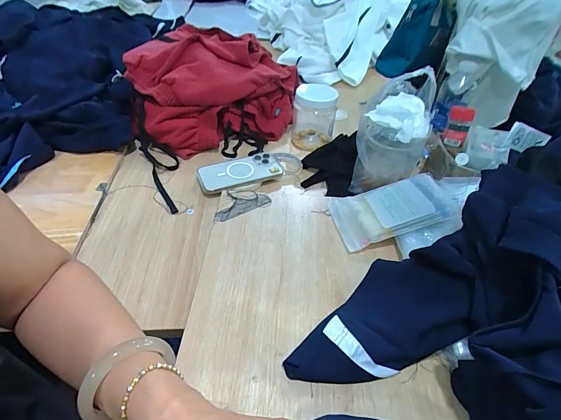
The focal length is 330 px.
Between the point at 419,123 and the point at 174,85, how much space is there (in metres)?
0.483

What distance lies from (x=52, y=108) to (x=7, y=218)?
0.548 m

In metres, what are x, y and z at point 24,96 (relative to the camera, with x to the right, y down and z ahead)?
(-0.558, -0.247, 0.715)

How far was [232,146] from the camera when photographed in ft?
2.494

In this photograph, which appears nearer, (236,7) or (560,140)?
(560,140)

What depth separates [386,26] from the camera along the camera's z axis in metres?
1.134

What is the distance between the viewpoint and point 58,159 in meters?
0.668

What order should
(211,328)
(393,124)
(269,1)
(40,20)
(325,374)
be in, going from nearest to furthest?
(325,374), (211,328), (393,124), (40,20), (269,1)

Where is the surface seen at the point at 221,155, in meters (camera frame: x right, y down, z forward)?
(-0.132, -0.120, 0.729)

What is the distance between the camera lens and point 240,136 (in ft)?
2.501

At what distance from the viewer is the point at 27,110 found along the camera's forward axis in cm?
67.3

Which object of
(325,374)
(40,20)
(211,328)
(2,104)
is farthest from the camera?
(40,20)

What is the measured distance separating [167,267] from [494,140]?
0.616m

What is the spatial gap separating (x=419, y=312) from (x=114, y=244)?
462mm

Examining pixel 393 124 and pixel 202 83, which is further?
pixel 202 83

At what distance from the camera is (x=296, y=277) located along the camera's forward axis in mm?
453

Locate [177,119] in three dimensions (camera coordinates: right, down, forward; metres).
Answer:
(-0.217, -0.191, 0.686)

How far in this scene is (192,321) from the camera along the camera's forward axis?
402mm

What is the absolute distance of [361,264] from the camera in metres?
0.477

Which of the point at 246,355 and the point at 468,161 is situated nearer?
the point at 246,355

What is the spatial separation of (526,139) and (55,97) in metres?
0.854

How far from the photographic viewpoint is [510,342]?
0.284 meters

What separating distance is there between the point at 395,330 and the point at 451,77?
0.541 metres
